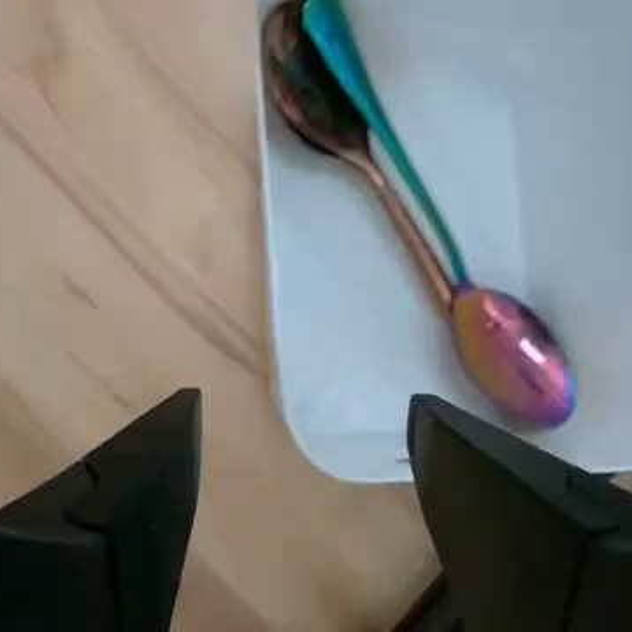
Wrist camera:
If the coppery spoon @ (501, 343) is struck on the side facing away from the blue spoon @ (381, 137), which way does it get knocked from the camera's view, right or left?
=> left
If someone wants to set a spoon beside the coppery spoon @ (501, 343) on the same side as the gripper, which side, left or right, in the camera's view should they use?
=> left
